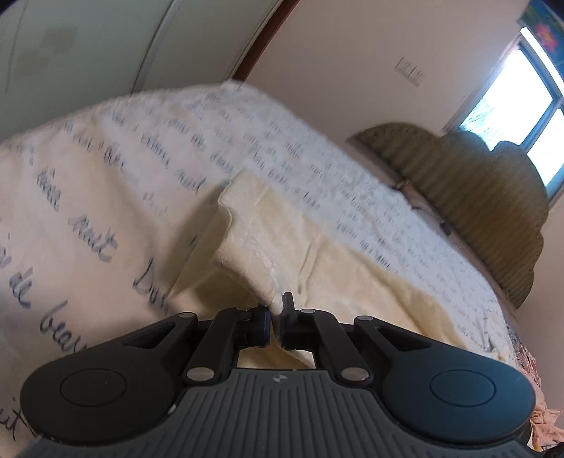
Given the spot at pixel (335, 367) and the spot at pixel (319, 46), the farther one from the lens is the spot at pixel (319, 46).
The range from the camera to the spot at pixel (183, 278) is 17.0 centimeters.
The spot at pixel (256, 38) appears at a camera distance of 113.8 centimeters.
